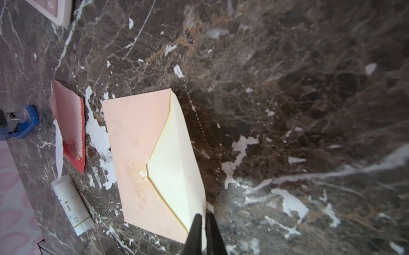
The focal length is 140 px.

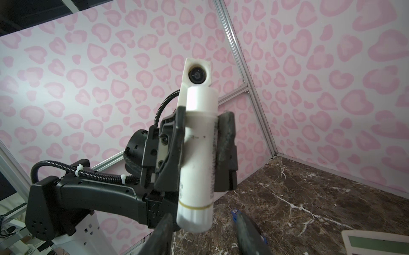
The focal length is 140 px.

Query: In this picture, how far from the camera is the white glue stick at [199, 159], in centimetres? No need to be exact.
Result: The depth is 9 cm.
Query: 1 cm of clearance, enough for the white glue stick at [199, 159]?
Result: No
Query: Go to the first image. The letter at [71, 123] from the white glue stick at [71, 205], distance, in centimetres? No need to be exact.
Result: Close to 13 cm.
